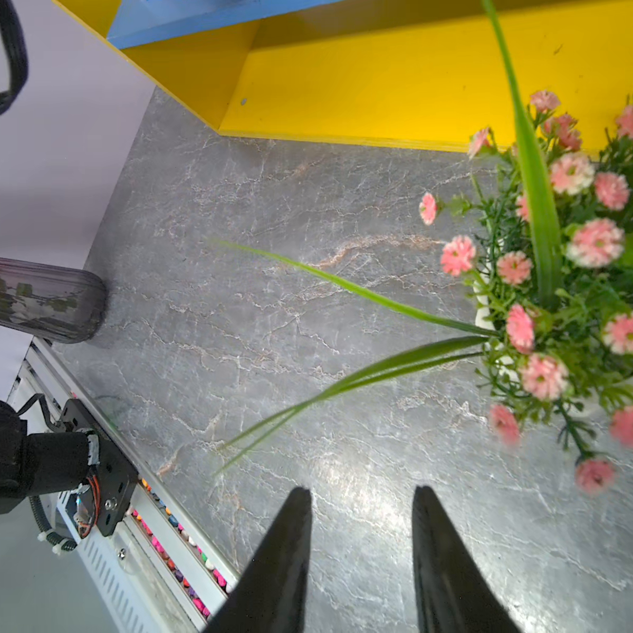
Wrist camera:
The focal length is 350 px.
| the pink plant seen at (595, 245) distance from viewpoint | 8.7 cm |
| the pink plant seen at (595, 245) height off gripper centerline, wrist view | 6.2 cm up |
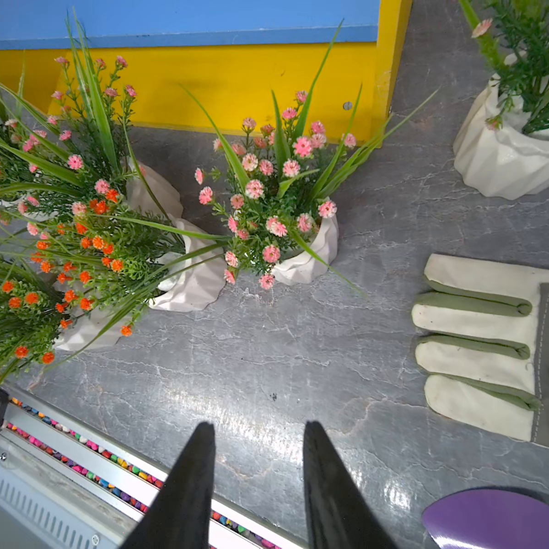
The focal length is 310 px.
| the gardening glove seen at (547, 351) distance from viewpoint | 25.0 cm |
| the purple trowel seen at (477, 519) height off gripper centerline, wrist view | 19.3 cm down |
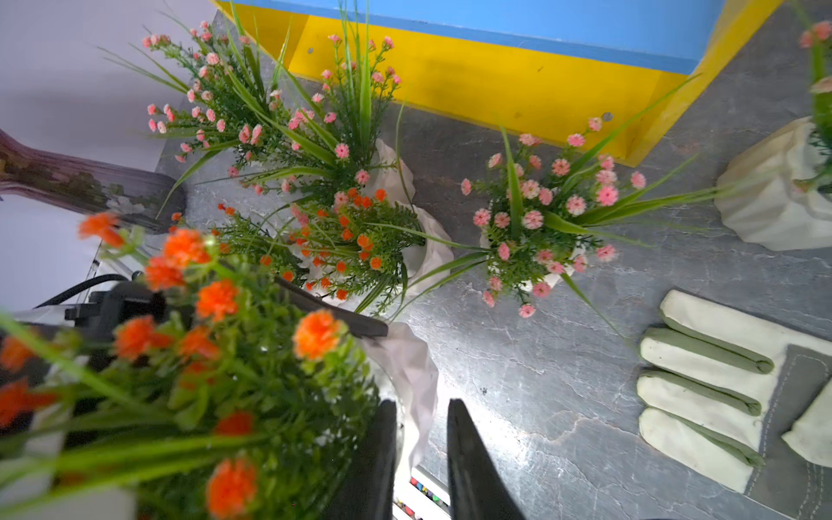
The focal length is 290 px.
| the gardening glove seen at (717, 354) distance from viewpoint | 24.9 cm |
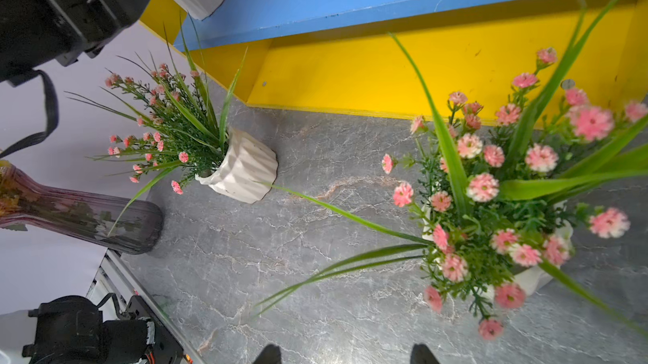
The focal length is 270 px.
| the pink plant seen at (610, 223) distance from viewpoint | 10.0 cm |
